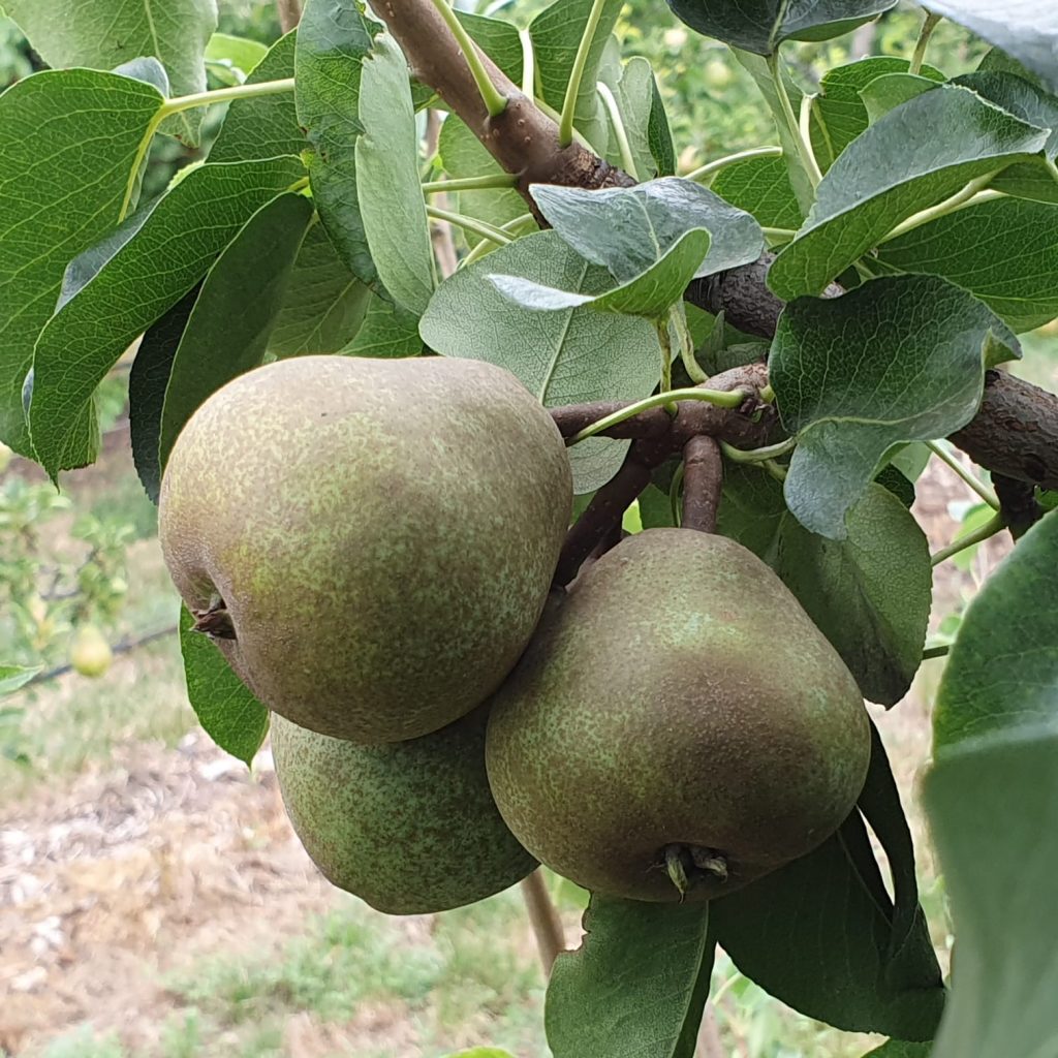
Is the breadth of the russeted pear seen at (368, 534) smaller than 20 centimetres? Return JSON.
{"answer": true}
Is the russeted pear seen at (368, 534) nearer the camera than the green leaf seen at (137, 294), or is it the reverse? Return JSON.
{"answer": "russeted pear"}
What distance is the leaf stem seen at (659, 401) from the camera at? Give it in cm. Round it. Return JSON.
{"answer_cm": 35}
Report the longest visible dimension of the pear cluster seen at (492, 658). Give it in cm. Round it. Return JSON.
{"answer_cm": 13}
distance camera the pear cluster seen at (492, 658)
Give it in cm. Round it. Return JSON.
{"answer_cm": 33}
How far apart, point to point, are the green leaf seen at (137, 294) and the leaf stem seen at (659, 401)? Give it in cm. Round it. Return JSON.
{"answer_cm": 12}
